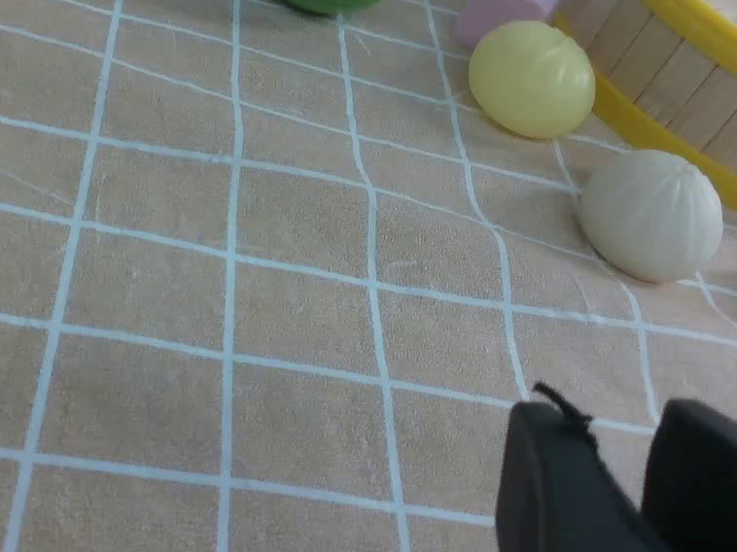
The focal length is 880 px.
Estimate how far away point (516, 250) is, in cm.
32.5
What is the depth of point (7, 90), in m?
0.30
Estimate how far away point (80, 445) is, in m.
0.22
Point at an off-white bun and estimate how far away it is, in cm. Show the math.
Position in the image: (650, 216)
Opposite edges: (593, 170), (712, 259)
Apparent size = √((712 - 593)² + (259 - 170)²) = 149 px
True size ≈ 5.4 cm
Distance from the camera = focal length × true size / apparent size = 880 × 5.4 / 149 = 31.9 cm
